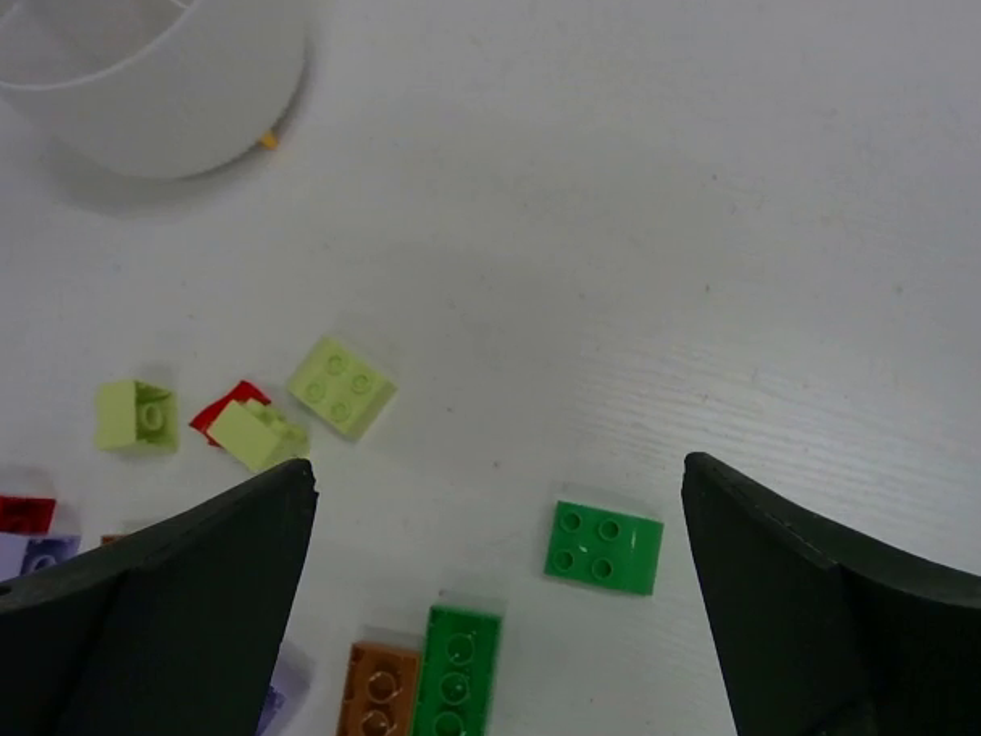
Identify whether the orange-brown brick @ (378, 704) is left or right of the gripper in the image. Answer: Left.
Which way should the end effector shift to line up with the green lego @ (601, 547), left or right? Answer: Right.
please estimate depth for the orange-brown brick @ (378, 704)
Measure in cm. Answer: 27 centimeters.
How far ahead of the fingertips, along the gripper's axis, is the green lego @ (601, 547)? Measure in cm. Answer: 4 centimeters.
